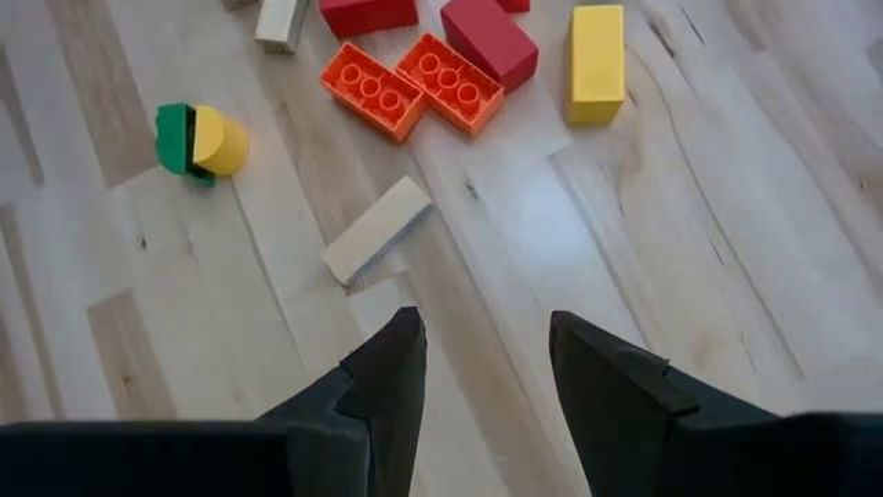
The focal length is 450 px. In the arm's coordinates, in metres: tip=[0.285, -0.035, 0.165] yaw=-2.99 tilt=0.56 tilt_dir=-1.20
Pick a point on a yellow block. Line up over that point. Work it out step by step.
Yellow block: pixel (596, 94)
Spot straight below the gripper: (504, 333)
Offset right in the picture ≈ 0.057 m
Offset up in the picture ≈ 0.136 m
Picture right, in the arm's axes = (cos(yaw), sin(yaw)) = (cos(-2.99), sin(-2.99)) = (-0.989, -0.151)
Picture up, in the arm's axes = (-sin(yaw), cos(yaw)) = (0.151, -0.989)
Move = offset right * picture right + offset up * picture up = 0.057 * (-0.989, -0.151) + 0.136 * (0.151, -0.989) = (-0.036, -0.143) m
Goal = tip + move = (0.285, -0.035) + (-0.036, -0.143) = (0.249, -0.178) m
Distance to move = sqrt((-0.036)^2 + (-0.143)^2) = 0.147 m
Already lined up (within 0.02 m)? 0.147 >= 0.02, so no
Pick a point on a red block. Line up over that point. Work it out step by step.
Red block: pixel (486, 35)
Spot straight below the gripper: (504, 333)
Offset right in the picture ≈ -0.005 m
Offset up in the picture ≈ 0.179 m
Picture right, in the arm's axes = (cos(yaw), sin(yaw)) = (cos(-2.99), sin(-2.99)) = (-0.989, -0.151)
Picture up, in the arm's axes = (-sin(yaw), cos(yaw)) = (0.151, -0.989)
Move = offset right * picture right + offset up * picture up = -0.005 * (-0.989, -0.151) + 0.179 * (0.151, -0.989) = (0.032, -0.176) m
Goal = tip + move = (0.285, -0.035) + (0.032, -0.176) = (0.317, -0.211) m
Distance to move = sqrt(0.032^2 + (-0.176)^2) = 0.179 m
Already lined up (within 0.02 m)? 0.179 >= 0.02, so no
